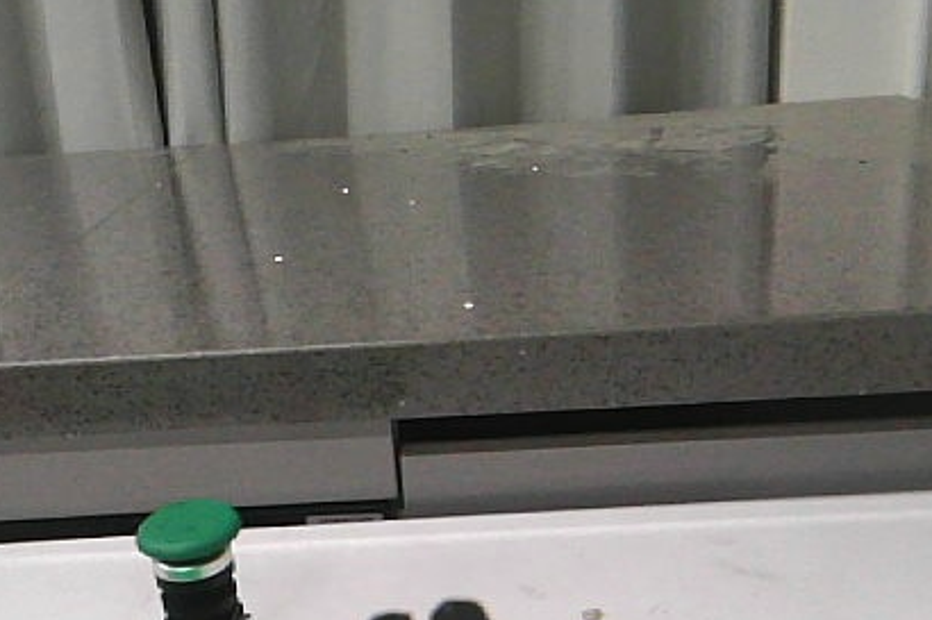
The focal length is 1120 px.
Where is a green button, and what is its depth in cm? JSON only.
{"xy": [182, 532], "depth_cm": 41.0}
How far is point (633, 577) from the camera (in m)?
0.499
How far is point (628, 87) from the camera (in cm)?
108.9
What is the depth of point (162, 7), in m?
1.073
